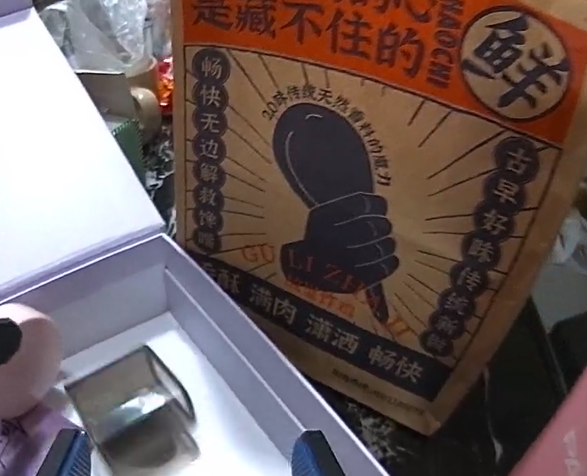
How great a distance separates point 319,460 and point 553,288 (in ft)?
5.07

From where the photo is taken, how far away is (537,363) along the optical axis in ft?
0.85

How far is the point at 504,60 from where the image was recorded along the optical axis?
12.2 centimetres

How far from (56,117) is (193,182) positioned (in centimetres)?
10.4

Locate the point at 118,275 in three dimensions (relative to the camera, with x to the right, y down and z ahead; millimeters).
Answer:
(-85, 18, 222)

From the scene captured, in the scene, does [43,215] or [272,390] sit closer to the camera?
[272,390]

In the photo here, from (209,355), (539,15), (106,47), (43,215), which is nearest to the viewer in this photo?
(539,15)

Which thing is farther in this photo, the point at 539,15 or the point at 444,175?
the point at 444,175

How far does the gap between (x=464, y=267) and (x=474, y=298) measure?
0.042ft

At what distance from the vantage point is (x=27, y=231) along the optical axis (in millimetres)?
202

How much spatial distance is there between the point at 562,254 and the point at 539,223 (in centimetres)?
165.1

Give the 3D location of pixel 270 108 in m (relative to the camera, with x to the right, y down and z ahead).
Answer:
(-0.007, -0.048, 0.172)

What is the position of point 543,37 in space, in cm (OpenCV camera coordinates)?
(7.1, -5.7, 11.3)

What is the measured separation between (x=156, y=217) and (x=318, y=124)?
102mm

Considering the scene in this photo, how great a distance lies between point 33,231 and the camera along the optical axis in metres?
0.20

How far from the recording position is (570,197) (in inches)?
5.32

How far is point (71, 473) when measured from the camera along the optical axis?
0.287 feet

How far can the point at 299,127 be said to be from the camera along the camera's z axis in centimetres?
17.0

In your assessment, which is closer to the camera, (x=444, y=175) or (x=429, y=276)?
(x=444, y=175)

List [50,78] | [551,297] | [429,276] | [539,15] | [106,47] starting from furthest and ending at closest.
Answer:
[551,297]
[106,47]
[50,78]
[429,276]
[539,15]

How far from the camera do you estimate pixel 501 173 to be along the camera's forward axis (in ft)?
0.46

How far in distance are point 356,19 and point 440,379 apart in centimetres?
14.4

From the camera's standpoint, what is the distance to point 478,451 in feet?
0.69
